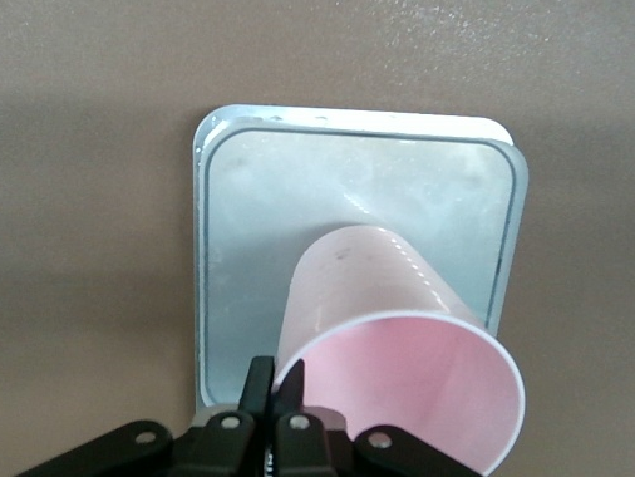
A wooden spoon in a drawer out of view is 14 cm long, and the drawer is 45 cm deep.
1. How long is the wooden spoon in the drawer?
The wooden spoon is 14 cm long.
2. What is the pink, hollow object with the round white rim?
A cup
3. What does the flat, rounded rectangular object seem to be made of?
Shiny metal
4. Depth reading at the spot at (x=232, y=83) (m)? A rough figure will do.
approximately 0.22 m
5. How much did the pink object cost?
Can't tell from the photo
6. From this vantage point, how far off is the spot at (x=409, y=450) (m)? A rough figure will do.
approximately 0.11 m
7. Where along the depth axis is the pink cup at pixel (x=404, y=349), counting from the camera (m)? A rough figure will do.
approximately 0.20 m
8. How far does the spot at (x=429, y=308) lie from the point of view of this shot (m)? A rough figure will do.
approximately 0.13 m
